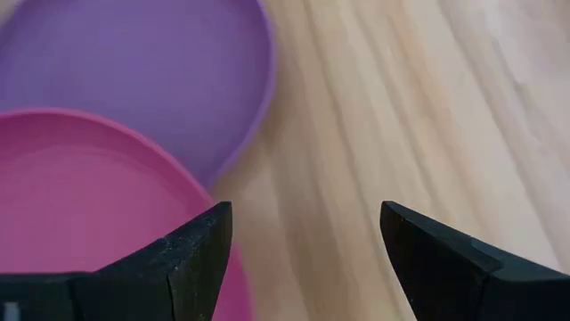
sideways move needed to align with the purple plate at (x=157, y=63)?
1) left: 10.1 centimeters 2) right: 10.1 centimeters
1) left: 10.1 centimeters
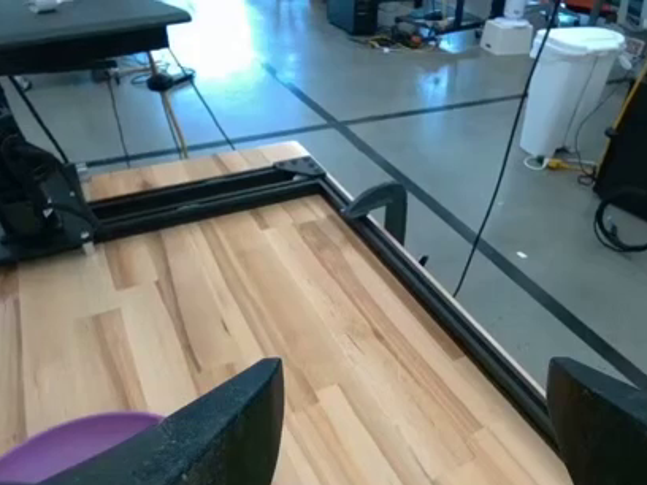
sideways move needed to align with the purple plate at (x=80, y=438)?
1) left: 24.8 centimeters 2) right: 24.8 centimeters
1) left: 24.8 centimeters
